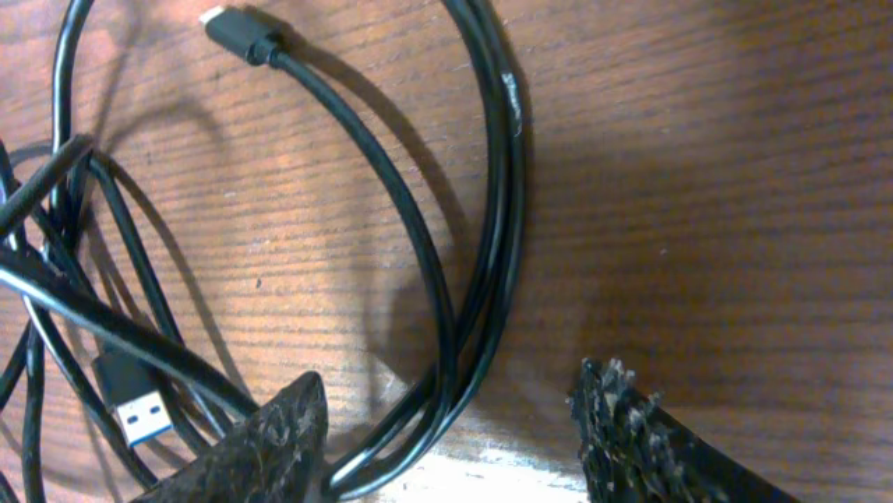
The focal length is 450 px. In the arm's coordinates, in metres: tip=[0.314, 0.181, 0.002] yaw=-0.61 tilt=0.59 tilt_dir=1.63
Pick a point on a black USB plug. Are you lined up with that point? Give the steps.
Black USB plug: at (246, 37)
Going straight down, the gripper lands at: (453, 406)
Offset right in the image ~ -0.057 m
Offset up in the image ~ 0.091 m
Image right, in the arm's axes = (cos(yaw), sin(yaw)) = (cos(-0.61), sin(-0.61)) = (0.820, -0.573)
Image up, in the arm's axes = (-sin(yaw), cos(yaw)) = (0.573, 0.820)
Move = offset right * image right + offset up * image up = -0.057 * (0.820, -0.573) + 0.091 * (0.573, 0.820) = (0.005, 0.107) m
New position = tip + move = (0.314, 0.181) + (0.005, 0.107) = (0.319, 0.288) m
Distance to move = sqrt(0.005**2 + 0.107**2) = 0.107 m
Lined up (within 0.02 m)? 0.107 >= 0.02, so no
